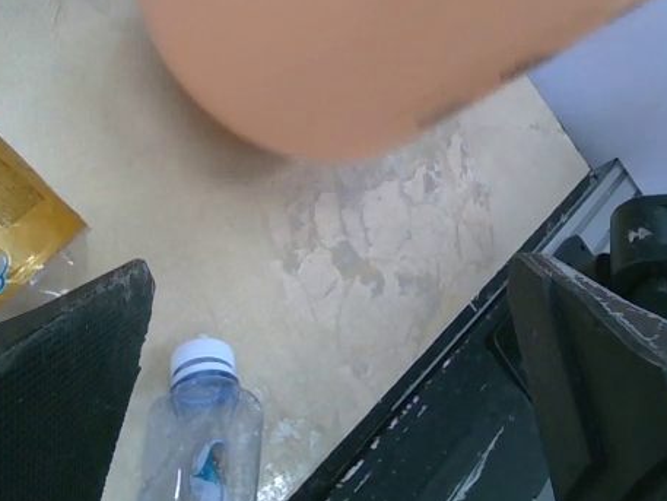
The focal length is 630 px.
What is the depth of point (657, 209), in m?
0.46
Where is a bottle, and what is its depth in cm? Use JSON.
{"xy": [203, 424], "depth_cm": 28.3}
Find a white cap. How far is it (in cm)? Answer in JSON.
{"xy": [203, 355], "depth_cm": 31.1}
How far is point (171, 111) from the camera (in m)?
0.40
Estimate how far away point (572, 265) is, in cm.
58.9
